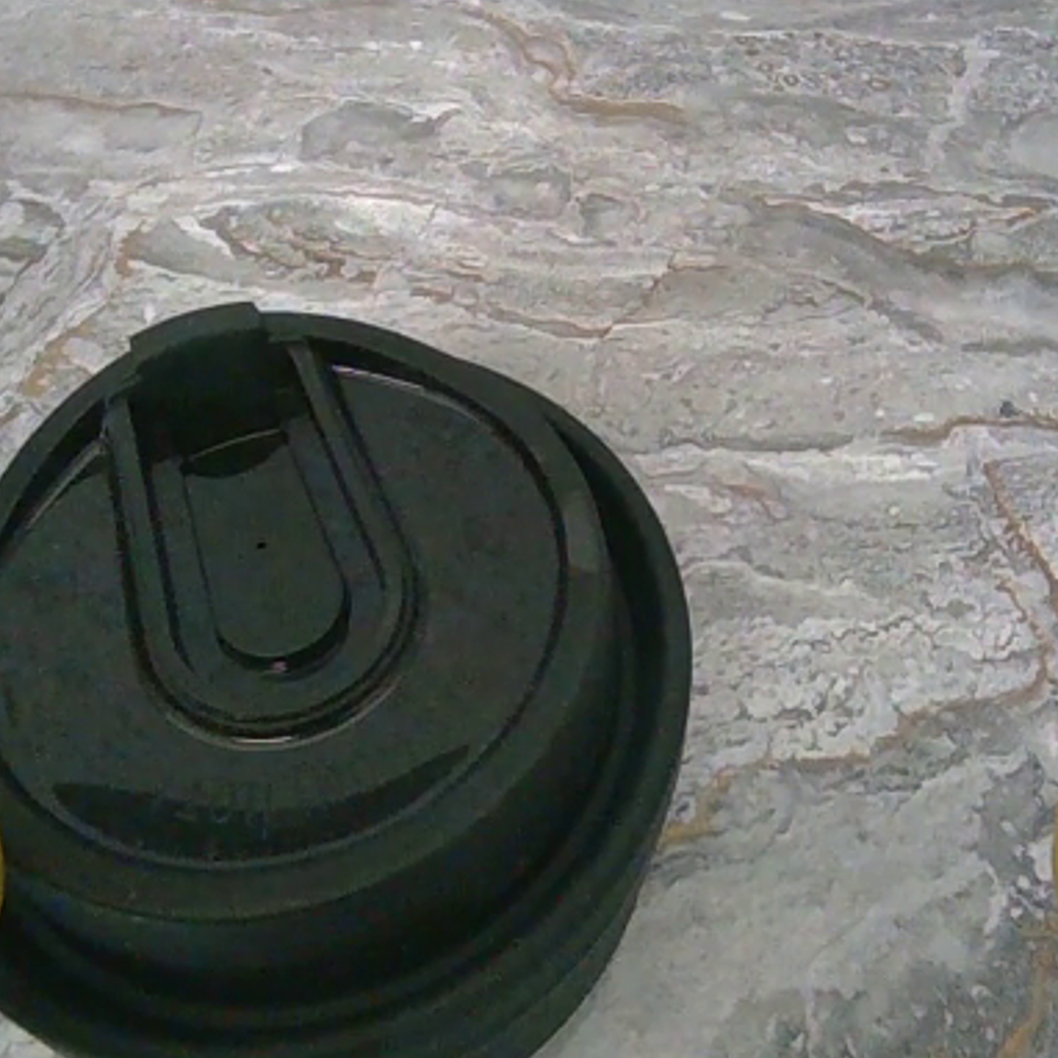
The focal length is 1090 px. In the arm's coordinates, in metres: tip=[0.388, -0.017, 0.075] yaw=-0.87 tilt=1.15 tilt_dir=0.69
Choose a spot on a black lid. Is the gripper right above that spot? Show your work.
Black lid: at (294, 688)
Spot straight below the gripper: (527, 846)
Gap right in the image: about -0.022 m
Gap up in the image: about 0.014 m
Image right, in the arm's axes = (cos(yaw), sin(yaw)) = (cos(-0.87), sin(-0.87)) = (0.645, -0.764)
Image up, in the arm's axes = (-sin(yaw), cos(yaw)) = (0.764, 0.645)
Move = gap right * image right + gap up * image up = -0.022 * (0.645, -0.764) + 0.014 * (0.764, 0.645) = (-0.003, 0.026) m
New position = tip + move = (0.388, -0.017) + (-0.003, 0.026) = (0.385, 0.009) m
Length of the move = sqrt((-0.003)^2 + 0.026^2) = 0.026 m
Lined up (within 0.02 m)? 0.026 >= 0.02, so no
